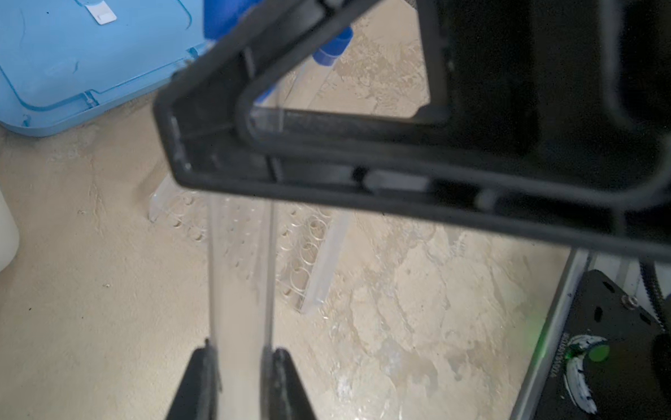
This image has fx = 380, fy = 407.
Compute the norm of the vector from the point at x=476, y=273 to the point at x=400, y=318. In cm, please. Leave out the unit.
9.1
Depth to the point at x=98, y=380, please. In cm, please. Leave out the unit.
21.8
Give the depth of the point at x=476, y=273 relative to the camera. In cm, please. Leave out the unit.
37.9
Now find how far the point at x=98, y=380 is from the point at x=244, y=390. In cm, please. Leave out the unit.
18.5
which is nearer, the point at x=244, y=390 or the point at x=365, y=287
point at x=244, y=390
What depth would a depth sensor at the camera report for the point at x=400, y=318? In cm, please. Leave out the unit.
32.9
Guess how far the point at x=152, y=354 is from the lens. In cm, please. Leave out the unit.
23.6
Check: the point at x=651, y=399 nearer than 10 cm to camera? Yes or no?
no
